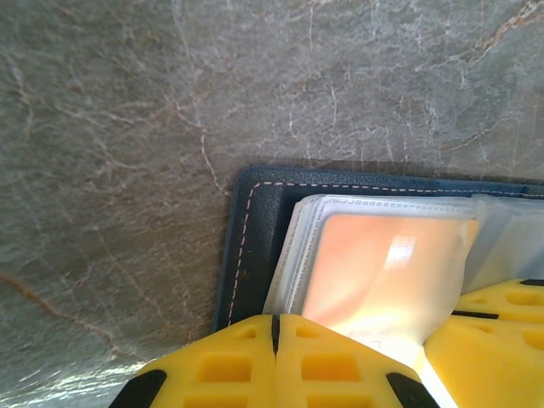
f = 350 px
Query: Does the tan-orange card at [382, 273] or the spot at pixel [431, 382] sit farther from the camera?
Result: The spot at pixel [431, 382]
Query: Estimate how far from the lens the spot at pixel [151, 154] is.
Result: 7 cm
Query: which one closer to camera, the spot at pixel [482, 269] or the spot at pixel [53, 292]?
Result: The spot at pixel [53, 292]
Query: How far from the camera would you say the spot at pixel [193, 238] is?
Result: 8 cm
Query: How much is the distance from the tan-orange card at [382, 273] to the spot at pixel [146, 163]?
Result: 7 cm
Query: Report the depth value at the spot at pixel [146, 163].
Result: 7 cm
Query: distance camera the spot at pixel [251, 347]
Result: 7 cm
Query: How far are the spot at pixel [251, 347] and the spot at pixel [482, 269] from each other?
Result: 9 cm
